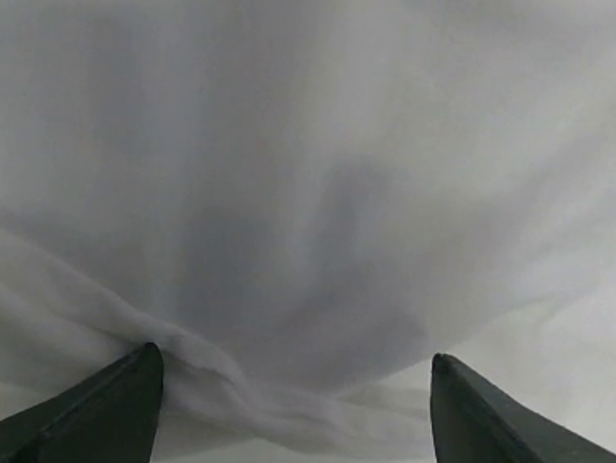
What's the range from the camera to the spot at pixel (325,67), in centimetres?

13.9 centimetres

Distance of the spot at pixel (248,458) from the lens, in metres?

0.177 metres

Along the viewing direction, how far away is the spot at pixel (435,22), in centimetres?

14.4 centimetres

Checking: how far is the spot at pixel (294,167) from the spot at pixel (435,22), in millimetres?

44 millimetres

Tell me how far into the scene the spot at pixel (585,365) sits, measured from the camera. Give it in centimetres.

21.2 centimetres

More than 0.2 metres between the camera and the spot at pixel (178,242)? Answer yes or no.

no

